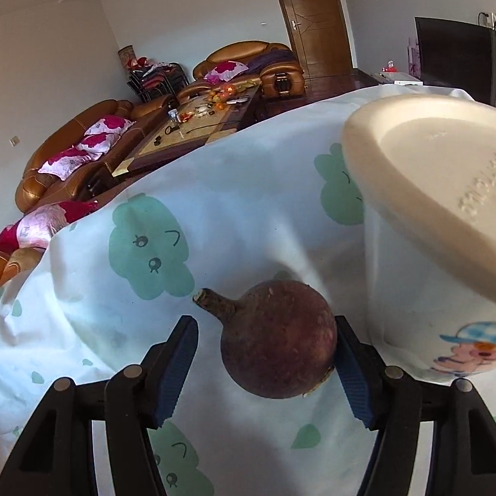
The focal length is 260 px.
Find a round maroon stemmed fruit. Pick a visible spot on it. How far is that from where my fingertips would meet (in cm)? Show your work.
Where the fingertips would meet: at (262, 325), depth: about 12.9 cm
Round maroon stemmed fruit: at (278, 342), depth: about 8.9 cm
Forward = object depth - fingertip depth = 8.9 - 12.9 = -4.0 cm
Right of the fingertips: about 0.6 cm
Down from the fingertips: about -0.5 cm
Total distance = sqrt(forward^2 + right^2 + down^2) = sqrt((-4.0)^2 + 0.6^2 + (-0.5)^2) = 4.1 cm
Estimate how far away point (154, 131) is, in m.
1.603
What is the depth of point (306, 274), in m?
0.141
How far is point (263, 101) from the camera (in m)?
1.853
